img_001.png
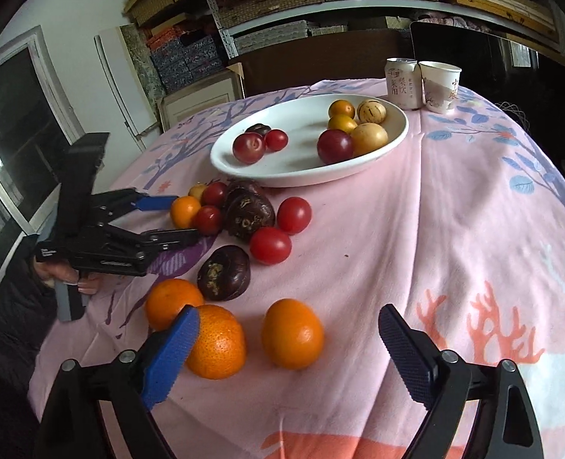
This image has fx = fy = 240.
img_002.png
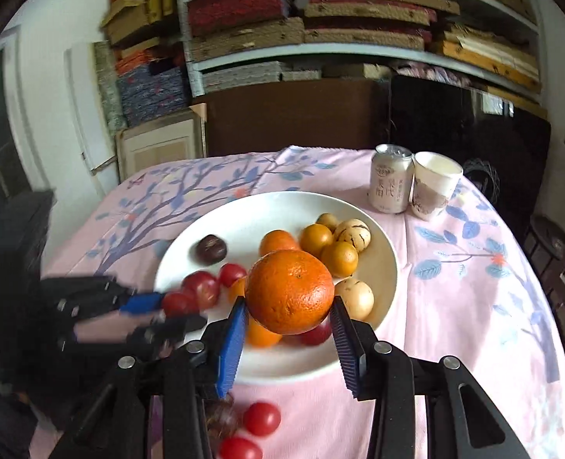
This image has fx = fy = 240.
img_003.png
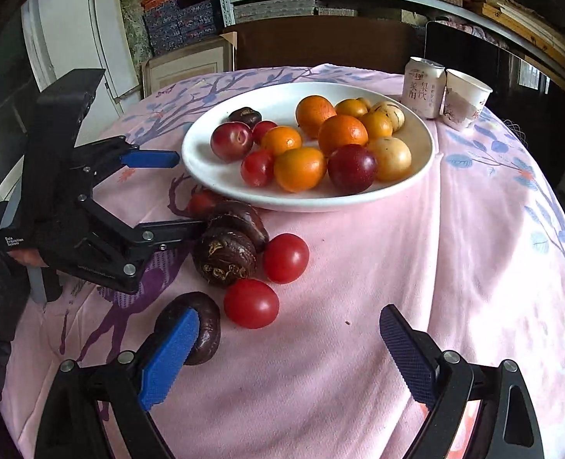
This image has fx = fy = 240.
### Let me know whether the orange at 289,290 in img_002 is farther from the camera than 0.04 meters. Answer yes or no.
Yes

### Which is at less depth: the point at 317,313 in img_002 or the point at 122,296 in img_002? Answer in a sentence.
Of the point at 317,313 in img_002 and the point at 122,296 in img_002, nearest the camera position is the point at 317,313 in img_002.

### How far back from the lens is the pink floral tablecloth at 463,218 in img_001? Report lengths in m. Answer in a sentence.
The distance from the camera to the pink floral tablecloth at 463,218 in img_001 is 0.156 meters.

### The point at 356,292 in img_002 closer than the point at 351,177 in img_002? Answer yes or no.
Yes

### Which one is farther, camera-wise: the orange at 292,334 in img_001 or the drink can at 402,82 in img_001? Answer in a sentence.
Of the orange at 292,334 in img_001 and the drink can at 402,82 in img_001, the more remote from the camera is the drink can.

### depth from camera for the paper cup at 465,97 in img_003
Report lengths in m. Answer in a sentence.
From the look of it, the paper cup at 465,97 in img_003 is 0.217 meters from the camera.

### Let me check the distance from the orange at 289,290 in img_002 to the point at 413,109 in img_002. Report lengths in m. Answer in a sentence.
The distance from the orange at 289,290 in img_002 to the point at 413,109 in img_002 is 1.018 meters.

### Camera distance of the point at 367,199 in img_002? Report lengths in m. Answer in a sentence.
The distance between the lens and the point at 367,199 in img_002 is 0.363 meters.

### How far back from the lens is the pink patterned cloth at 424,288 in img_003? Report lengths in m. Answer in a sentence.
The distance from the camera to the pink patterned cloth at 424,288 in img_003 comes out to 0.135 meters.

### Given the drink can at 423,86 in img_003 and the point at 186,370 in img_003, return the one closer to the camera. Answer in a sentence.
When the drink can at 423,86 in img_003 and the point at 186,370 in img_003 are compared by distance to the camera, the closer is the point at 186,370 in img_003.

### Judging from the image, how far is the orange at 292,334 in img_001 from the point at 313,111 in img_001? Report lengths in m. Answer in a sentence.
The distance from the orange at 292,334 in img_001 to the point at 313,111 in img_001 is 0.362 meters.

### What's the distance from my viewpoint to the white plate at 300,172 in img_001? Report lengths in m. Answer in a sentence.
The camera depth at the white plate at 300,172 in img_001 is 0.199 meters.

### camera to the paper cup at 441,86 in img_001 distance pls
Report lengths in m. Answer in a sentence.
The distance between the lens and the paper cup at 441,86 in img_001 is 0.262 meters.

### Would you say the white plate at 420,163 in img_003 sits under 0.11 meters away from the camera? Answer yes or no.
No

